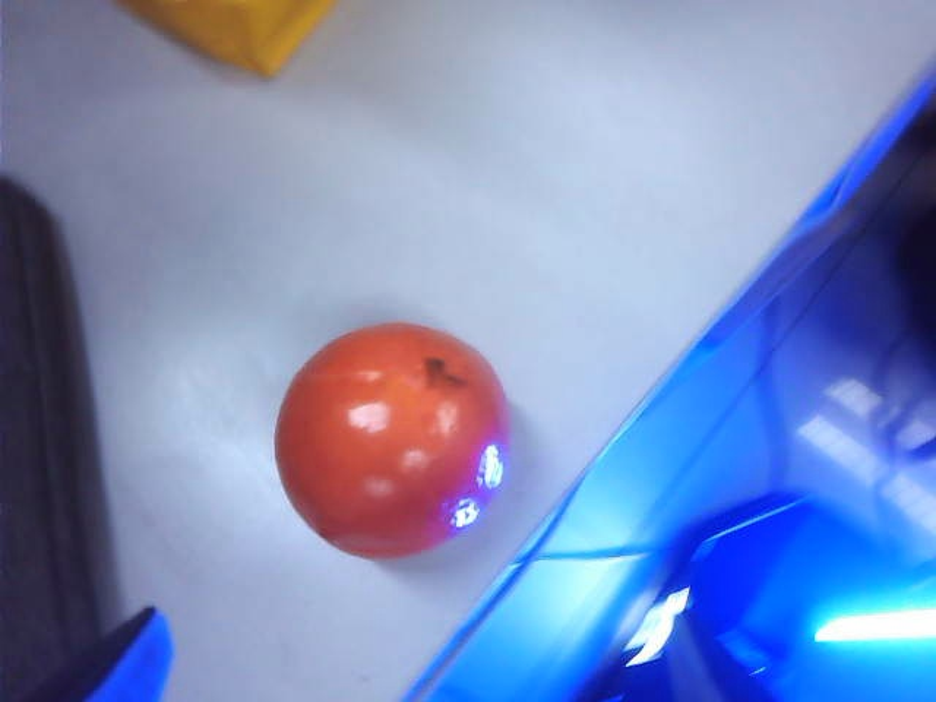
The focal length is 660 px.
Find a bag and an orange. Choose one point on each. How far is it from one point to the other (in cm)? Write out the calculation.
Bag: at (236, 27), depth ≈ 29.2 cm
Orange: at (392, 440), depth ≈ 18.8 cm
Offset in the image plane ≈ 18.7 cm
Depth offset = 29.2 − 18.8 = 10.4 cm
Distance = √(offset in the image plane² + depth offset²) = √(18.7² + 10.4²) = 21.4 cm
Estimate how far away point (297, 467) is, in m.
0.199
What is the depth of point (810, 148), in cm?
31.0
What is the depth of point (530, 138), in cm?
31.0
